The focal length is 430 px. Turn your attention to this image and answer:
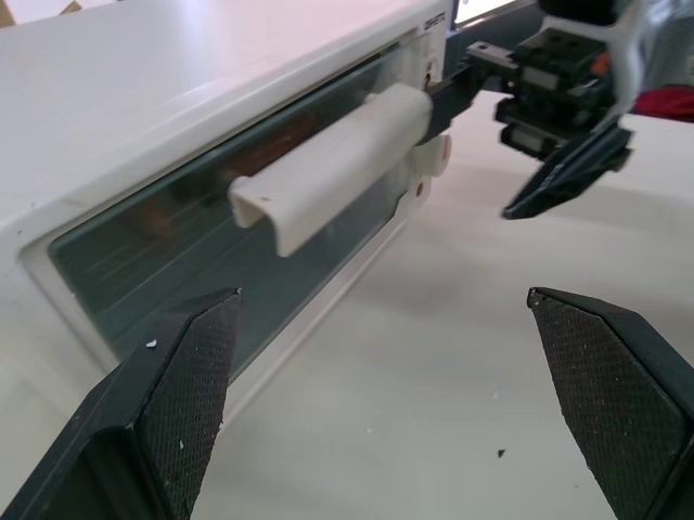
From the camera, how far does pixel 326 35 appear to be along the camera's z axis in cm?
22.5

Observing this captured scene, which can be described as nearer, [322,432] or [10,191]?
[10,191]

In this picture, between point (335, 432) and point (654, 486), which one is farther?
point (335, 432)

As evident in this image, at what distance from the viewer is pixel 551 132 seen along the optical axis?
224 mm

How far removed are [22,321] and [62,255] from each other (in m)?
0.025

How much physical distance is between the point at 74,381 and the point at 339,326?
0.186 meters

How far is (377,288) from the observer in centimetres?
34.6

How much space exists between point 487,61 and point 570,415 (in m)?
0.199

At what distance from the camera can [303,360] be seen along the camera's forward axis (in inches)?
11.70

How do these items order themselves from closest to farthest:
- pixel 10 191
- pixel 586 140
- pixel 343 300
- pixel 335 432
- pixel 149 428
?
pixel 149 428
pixel 10 191
pixel 586 140
pixel 335 432
pixel 343 300

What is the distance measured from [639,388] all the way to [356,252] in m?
0.270

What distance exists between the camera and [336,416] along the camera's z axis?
266 mm

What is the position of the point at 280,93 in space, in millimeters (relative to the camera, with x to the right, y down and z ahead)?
(-29, -74, 187)

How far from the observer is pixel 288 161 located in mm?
178

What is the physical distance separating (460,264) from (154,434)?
0.327m

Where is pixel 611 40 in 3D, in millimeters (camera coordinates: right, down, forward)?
(125, -105, 200)

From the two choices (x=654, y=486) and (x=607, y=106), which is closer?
(x=654, y=486)

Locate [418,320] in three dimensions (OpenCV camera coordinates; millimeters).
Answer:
(53, 44, 321)

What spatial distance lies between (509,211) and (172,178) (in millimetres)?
139

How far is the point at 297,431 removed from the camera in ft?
0.850

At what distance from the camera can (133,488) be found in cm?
6.1

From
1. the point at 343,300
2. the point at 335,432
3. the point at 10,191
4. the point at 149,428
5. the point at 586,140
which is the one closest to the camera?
the point at 149,428

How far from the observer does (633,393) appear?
68 millimetres
